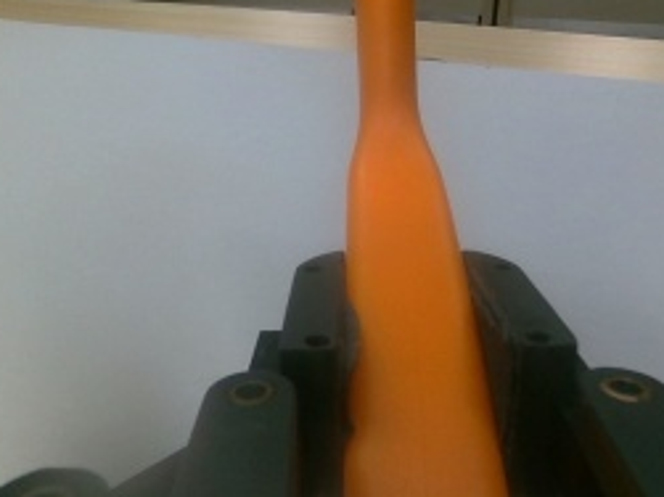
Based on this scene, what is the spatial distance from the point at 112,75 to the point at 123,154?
3.84 inches

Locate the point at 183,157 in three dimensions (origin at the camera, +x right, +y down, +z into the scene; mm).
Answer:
(-75, -46, 296)

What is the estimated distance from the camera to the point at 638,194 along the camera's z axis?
0.242 metres

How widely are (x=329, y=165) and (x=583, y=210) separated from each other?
117 mm

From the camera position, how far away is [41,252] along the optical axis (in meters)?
0.253

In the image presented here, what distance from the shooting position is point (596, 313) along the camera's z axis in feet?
0.657

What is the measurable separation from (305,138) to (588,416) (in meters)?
0.248

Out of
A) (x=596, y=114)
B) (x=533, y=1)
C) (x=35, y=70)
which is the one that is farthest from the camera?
(x=533, y=1)

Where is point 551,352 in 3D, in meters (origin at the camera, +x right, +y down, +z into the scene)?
(0.029, 0.014, 0.074)

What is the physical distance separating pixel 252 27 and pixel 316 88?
0.497ft

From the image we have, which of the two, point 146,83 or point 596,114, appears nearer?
point 596,114

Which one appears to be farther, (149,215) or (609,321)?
(149,215)

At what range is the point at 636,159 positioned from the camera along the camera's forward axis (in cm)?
25.9

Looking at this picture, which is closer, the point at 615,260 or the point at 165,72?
the point at 615,260

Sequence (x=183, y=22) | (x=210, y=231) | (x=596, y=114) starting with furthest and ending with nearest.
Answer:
(x=183, y=22), (x=596, y=114), (x=210, y=231)

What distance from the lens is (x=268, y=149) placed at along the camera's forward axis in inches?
11.59

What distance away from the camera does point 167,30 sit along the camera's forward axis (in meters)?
0.462

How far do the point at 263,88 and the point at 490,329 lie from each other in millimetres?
285

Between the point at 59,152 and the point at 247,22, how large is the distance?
213 mm

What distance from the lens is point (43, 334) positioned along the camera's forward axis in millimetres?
218

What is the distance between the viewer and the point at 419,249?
0.346 ft

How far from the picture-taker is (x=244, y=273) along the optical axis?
0.231m

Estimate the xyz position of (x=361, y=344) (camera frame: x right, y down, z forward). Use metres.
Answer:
(0.005, 0.015, 0.090)
